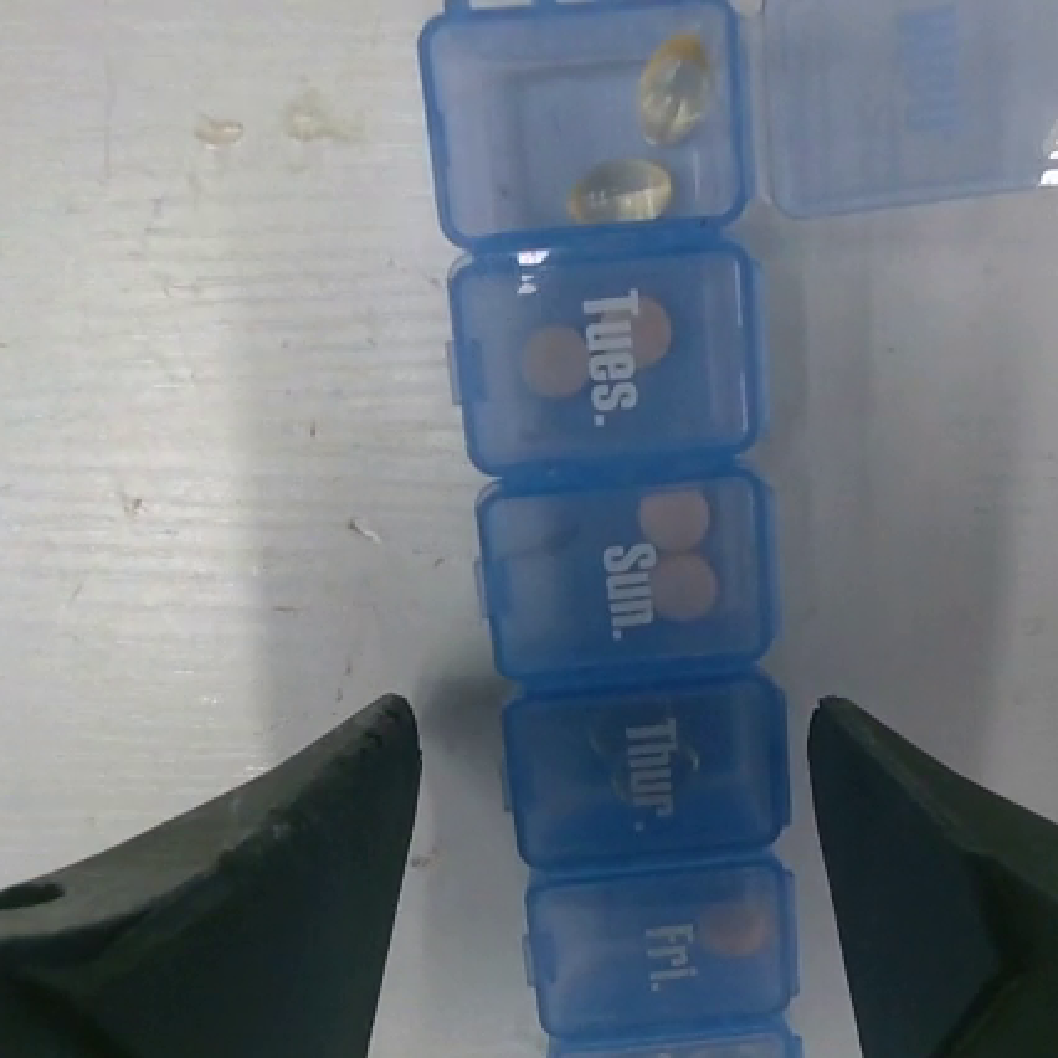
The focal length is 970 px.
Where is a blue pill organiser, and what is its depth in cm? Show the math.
Position in the image: (629, 776)
Edge pixels: (506, 786), (788, 759)
Size in pixels = sqrt((788 - 506)^2 + (786 - 759)^2) = 283 px
True size ≈ 4.0 cm
Distance = focal length * true size / size in pixels = 970 * 4.0 / 283 = 13.7 cm
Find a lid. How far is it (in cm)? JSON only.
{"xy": [900, 100], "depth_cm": 13.7}
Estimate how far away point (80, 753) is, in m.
0.154
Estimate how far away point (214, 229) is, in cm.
13.7
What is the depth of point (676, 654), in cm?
13.1
